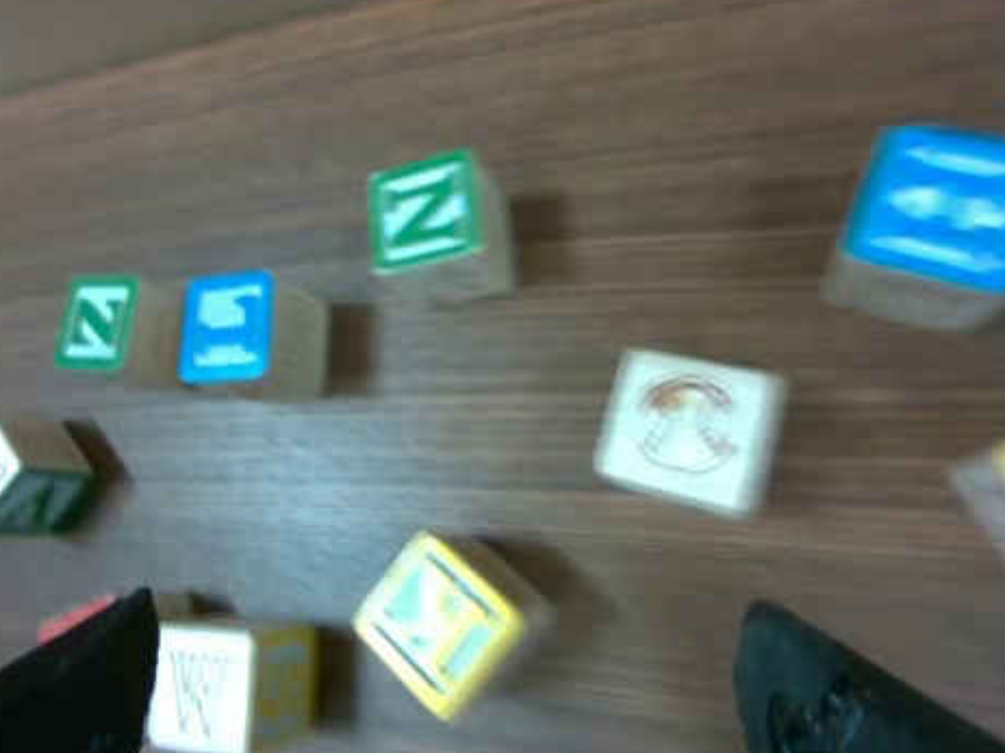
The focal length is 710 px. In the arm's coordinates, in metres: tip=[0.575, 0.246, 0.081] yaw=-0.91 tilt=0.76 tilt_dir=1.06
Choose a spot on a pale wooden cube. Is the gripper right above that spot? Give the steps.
Pale wooden cube: pixel (16, 476)
Where the gripper would land: (570, 602)
Error right in the picture ≈ -0.167 m
Error up in the picture ≈ 0.033 m
Picture right, in the arm's axes = (cos(yaw), sin(yaw)) = (cos(-0.91), sin(-0.91)) = (0.614, -0.790)
Picture up, in the arm's axes = (-sin(yaw), cos(yaw)) = (0.790, 0.614)
Move = error right · picture right + error up · picture up = -0.167 · (0.614, -0.790) + 0.033 · (0.790, 0.614) = (-0.076, 0.152) m
Target = tip + move = (0.575, 0.246) + (-0.076, 0.152) = (0.499, 0.398) m
Distance to move = √((-0.076)² + 0.152²) = 0.170 m
Lined up (within 0.02 m)? 0.170 ≥ 0.02, so no
